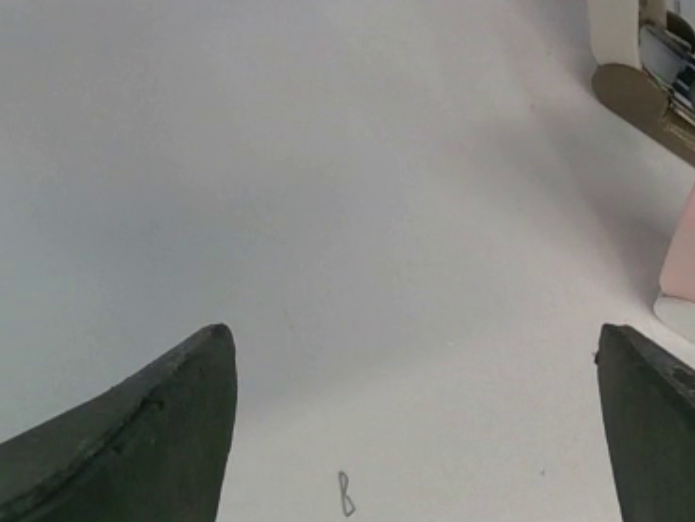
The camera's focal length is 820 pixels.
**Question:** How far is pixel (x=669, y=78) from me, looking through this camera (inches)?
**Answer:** That's 10in.

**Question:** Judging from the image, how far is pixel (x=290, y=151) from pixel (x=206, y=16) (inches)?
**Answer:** Best guess: 2in.

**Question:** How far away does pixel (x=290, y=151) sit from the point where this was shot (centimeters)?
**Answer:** 25cm from the camera.

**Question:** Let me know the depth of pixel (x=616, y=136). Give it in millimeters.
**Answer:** Pixel (x=616, y=136) sits about 264mm away.

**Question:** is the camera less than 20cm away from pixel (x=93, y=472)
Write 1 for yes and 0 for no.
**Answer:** 1

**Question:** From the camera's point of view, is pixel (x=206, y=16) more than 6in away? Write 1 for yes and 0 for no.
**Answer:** 1

